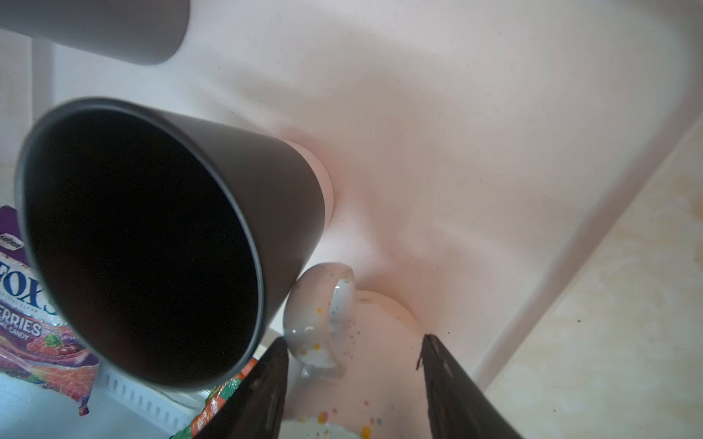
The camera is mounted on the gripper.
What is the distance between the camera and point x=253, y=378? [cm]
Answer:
7.4 centimeters
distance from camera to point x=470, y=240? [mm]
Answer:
152 millimeters
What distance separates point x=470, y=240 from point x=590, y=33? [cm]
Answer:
11.0 centimeters
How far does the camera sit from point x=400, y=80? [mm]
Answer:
139 millimeters
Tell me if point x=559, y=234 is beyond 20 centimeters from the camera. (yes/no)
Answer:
no
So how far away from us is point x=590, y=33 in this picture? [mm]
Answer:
118 millimeters
